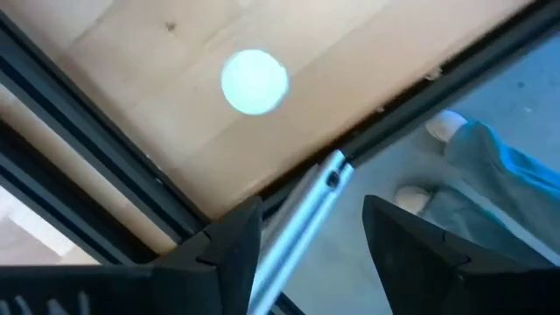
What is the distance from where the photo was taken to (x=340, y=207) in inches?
31.92

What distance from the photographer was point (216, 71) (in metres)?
0.176

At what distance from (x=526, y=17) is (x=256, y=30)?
0.166 m

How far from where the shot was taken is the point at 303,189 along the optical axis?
0.186 m

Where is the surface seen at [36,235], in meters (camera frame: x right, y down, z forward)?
(-0.183, 0.056, 0.208)

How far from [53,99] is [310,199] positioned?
16.4 centimetres

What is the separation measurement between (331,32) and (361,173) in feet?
1.984

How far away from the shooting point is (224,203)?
21.1 centimetres

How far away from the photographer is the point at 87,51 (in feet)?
0.555

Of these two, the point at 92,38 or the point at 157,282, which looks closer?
the point at 157,282

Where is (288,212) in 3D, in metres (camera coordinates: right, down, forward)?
(0.004, 0.032, 0.176)

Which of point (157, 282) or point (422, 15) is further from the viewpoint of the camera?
point (422, 15)

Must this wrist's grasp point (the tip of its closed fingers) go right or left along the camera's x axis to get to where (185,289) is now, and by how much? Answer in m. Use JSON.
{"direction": "left", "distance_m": 0.026}

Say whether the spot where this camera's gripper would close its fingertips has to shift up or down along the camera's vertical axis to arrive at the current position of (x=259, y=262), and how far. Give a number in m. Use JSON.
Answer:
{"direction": "down", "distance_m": 0.037}

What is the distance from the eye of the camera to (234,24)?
0.167 meters

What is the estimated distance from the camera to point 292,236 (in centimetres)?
16.5

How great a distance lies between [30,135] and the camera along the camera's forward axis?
17.8 cm

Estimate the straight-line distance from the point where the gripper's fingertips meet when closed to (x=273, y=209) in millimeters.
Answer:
93

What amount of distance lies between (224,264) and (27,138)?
194 millimetres

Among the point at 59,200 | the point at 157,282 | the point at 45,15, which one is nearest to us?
the point at 157,282

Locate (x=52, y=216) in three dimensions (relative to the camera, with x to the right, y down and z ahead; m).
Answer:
(-0.153, 0.037, 0.186)

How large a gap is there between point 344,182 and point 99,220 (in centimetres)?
17.2

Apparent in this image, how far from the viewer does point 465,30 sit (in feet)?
0.568

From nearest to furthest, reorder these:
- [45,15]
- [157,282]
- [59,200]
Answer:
[157,282]
[45,15]
[59,200]

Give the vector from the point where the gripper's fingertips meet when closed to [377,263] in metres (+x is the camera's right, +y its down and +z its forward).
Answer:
(0.018, 0.012, -0.026)

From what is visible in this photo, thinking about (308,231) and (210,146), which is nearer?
(308,231)

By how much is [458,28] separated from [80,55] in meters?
0.232
